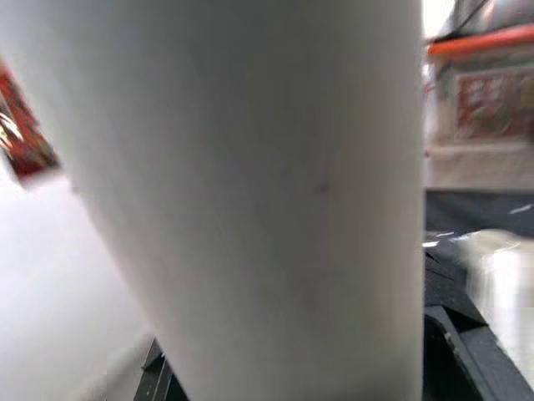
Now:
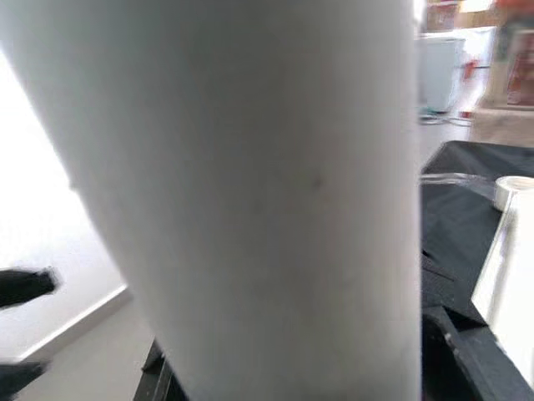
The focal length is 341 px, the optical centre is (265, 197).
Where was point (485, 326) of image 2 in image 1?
on the gripper
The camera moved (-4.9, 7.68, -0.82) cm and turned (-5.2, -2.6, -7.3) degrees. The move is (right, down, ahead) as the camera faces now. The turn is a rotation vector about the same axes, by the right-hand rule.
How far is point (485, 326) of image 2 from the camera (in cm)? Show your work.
In image 1: it moves with the camera, so can't triangulate
Depth ≈ 6.6 cm
